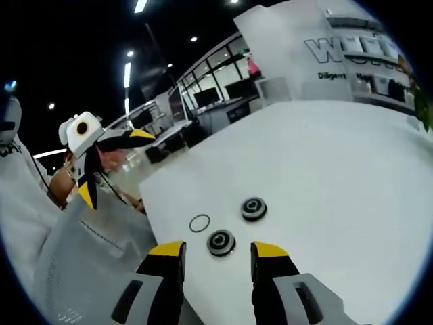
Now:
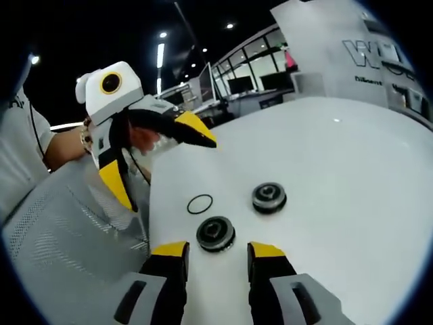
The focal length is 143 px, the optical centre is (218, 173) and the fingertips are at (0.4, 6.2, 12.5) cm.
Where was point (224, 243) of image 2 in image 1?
[229, 248]
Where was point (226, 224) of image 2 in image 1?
[227, 234]
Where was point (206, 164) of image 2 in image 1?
[192, 186]
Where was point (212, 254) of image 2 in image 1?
[221, 258]
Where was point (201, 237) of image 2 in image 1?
[211, 246]
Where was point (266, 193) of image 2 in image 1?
[252, 207]
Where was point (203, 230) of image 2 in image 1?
[212, 241]
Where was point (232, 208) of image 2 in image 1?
[227, 221]
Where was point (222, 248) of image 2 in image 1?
[228, 252]
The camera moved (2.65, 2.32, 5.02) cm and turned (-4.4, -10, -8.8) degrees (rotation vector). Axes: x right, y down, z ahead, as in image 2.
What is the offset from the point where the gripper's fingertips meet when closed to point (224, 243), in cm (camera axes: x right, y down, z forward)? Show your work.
Match in image 1: (229, 248)
Lens distortion: small
With the camera's turn undone = (229, 248) rotated by (4.4, 10, 8.8) degrees = (243, 239)
Disparity in x = 243 - 224 = 19 px
Pixels from centre = 243 - 218 = 25 px
Depth = (focal length · move right - pixels from centre · move ahead) / disparity = (143 · 2.65 - 25 · 5.02) / 19 = (378.95 - 125.5) / 19 = 253.45 / 19 = 13.3 cm
Right of the camera ≈ 0.7 cm
Down from the camera ≈ 7.1 cm
Offset = (right, down, depth) - fingertips = (0.7, 7.1, 13.3) - (0.4, 6.2, 12.5) = (0.3, 0.9, 0.8) cm
Between the fingers? maybe
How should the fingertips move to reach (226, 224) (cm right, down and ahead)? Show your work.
Match in image 1: (227, 234)
Lens distortion: small
With the camera's turn undone = (227, 234) rotated by (4.4, 10, 8.8) degrees = (243, 225)
Disparity in x = 243 - 226 = 17 px
Pixels from centre = 243 - 218 = 25 px
Depth = (focal length · move right - pixels from centre · move ahead) / disparity = (143 · 2.65 - 25 · 5.02) / 17 = (378.95 - 125.5) / 17 = 253.45 / 17 = 14.9 cm
Right of the camera ≈ 0.9 cm
Down from the camera ≈ 5.6 cm
Offset = (right, down, depth) - fingertips = (0.9, 5.6, 14.9) - (0.4, 6.2, 12.5) = (0.5, -0.6, 2.4) cm
Between the fingers? no
